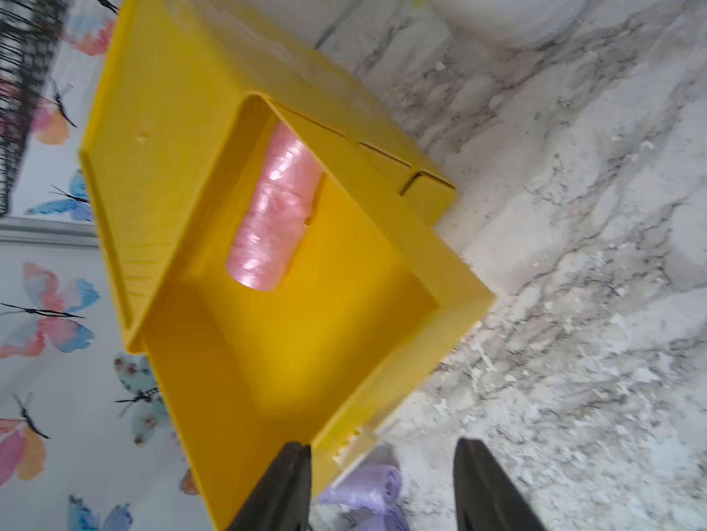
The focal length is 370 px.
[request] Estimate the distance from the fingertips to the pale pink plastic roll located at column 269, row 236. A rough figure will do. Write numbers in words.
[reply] One hundred fifty-five millimetres.
